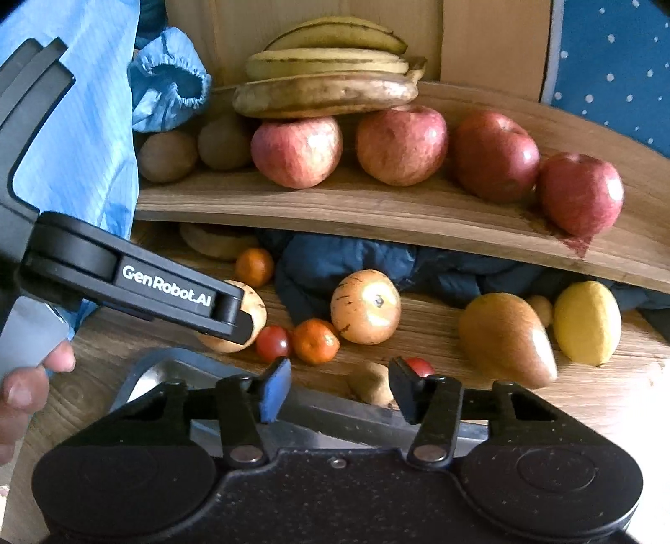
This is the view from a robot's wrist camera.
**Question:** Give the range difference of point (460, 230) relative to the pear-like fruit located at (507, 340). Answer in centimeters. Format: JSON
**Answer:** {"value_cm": 2.4}

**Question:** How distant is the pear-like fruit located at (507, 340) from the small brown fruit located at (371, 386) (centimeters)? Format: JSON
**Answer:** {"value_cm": 8.3}

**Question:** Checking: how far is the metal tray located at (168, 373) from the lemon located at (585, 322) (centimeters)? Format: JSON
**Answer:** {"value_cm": 28.5}

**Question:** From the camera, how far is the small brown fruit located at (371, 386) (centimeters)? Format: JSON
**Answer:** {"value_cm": 16.9}

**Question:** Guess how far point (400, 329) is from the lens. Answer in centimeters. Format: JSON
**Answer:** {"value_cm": 21.6}

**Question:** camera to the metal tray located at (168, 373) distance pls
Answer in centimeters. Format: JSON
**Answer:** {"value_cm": 18.7}

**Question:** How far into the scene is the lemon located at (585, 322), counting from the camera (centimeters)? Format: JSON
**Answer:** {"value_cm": 16.1}

